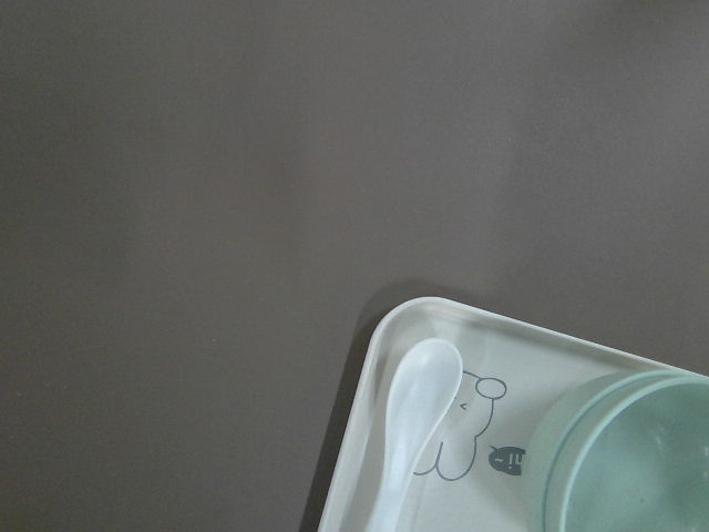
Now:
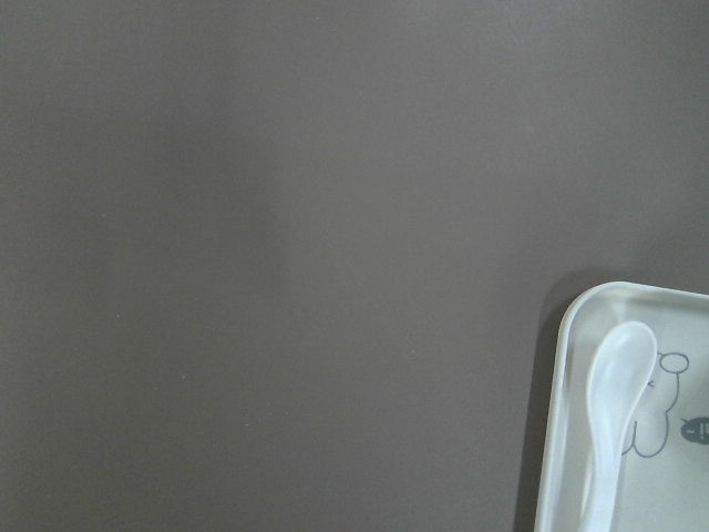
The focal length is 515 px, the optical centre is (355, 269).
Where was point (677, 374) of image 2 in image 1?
[492, 399]
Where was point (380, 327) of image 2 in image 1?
[181, 311]
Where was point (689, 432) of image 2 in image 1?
[497, 461]
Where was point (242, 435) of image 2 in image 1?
[10, 404]
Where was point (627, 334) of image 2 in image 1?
[433, 350]
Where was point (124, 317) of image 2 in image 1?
out of view
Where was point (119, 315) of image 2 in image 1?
out of view
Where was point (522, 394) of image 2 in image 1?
[325, 399]
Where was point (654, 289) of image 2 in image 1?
[475, 311]
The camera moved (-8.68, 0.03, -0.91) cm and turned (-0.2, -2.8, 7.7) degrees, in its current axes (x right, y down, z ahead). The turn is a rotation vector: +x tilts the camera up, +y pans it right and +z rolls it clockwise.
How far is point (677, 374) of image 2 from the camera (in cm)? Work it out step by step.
Same point in image 1: (492, 399)
Lens distortion: small
With the camera's turn undone = (492, 399) rotated by (0.2, 2.8, -7.7) degrees = (536, 378)
Parallax in x = 536 - 677 = -141 px
Pixels from centre = 536 - 355 = 181 px
Depth = (focal length * move right - pixels from centre * move ahead) / parallax = (515 * (-8.68) - 181 * (-0.91)) / (-141) = (-4470.2 - (-164.71)) / (-141) = -4305.49 / (-141) = 30.5 cm
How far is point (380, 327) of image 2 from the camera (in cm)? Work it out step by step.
Same point in image 1: (181, 311)
Lens distortion: small
With the camera's turn undone = (181, 311) rotated by (0.2, 2.8, -7.7) degrees = (216, 330)
Parallax in x = 216 - 380 = -164 px
Pixels from centre = 216 - 355 = -139 px
Depth = (focal length * move right - pixels from centre * move ahead) / parallax = (515 * (-8.68) - (-139) * (-0.91)) / (-164) = (-4470.2 - 126.49) / (-164) = -4596.69 / (-164) = 28.0 cm
